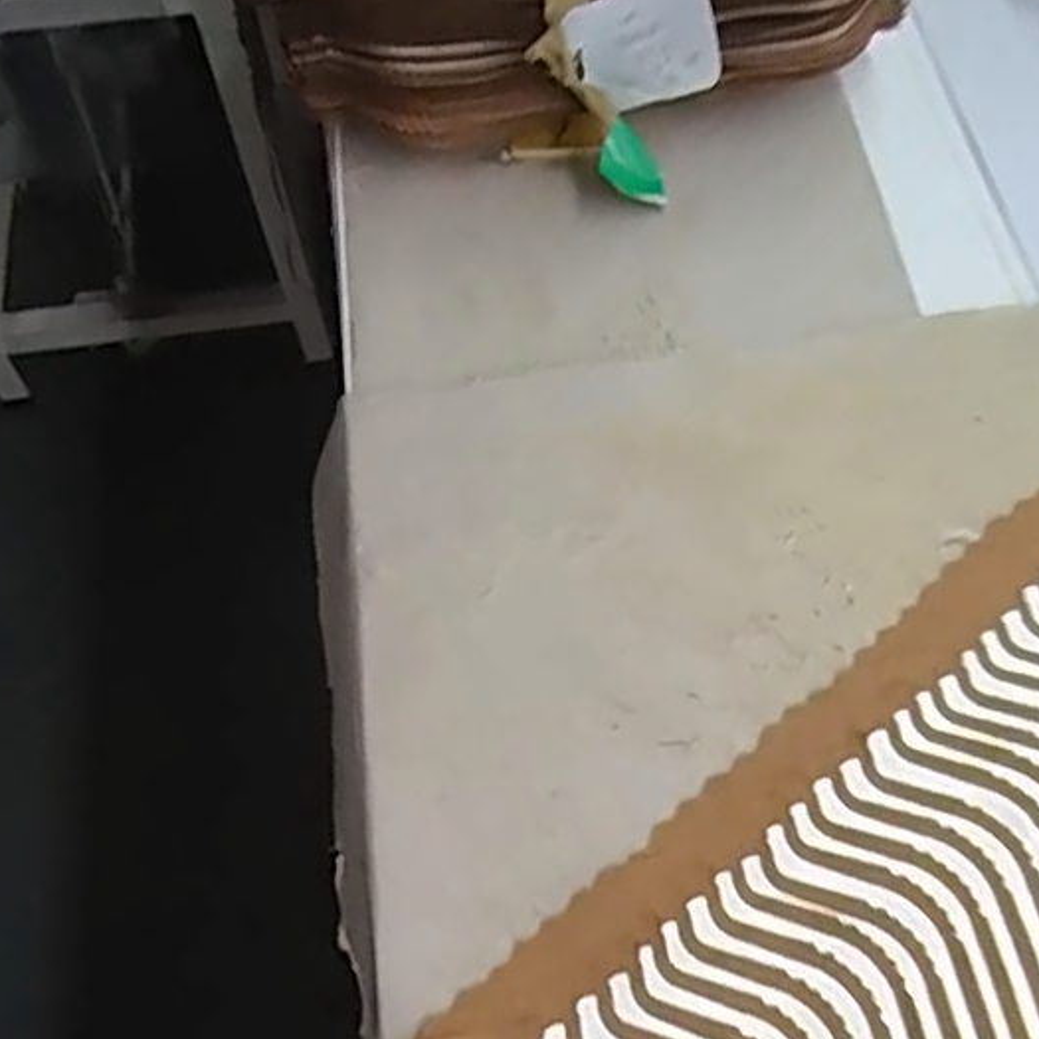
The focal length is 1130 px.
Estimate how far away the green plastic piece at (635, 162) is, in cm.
74.6
